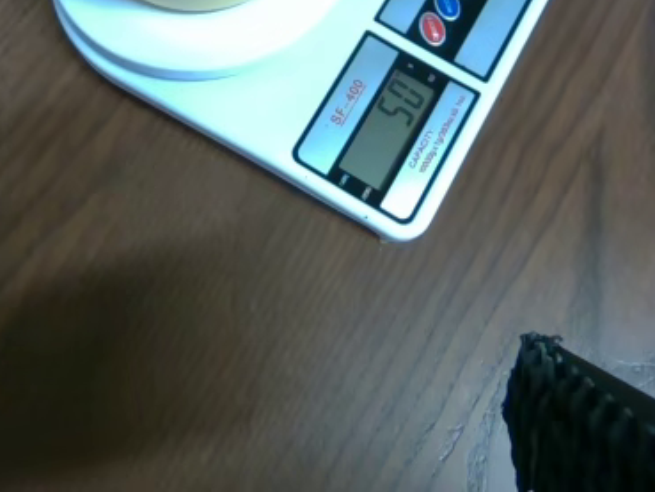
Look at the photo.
The display measures 2 centimeters across.
The display has a depth from the camera of 24 centimeters.
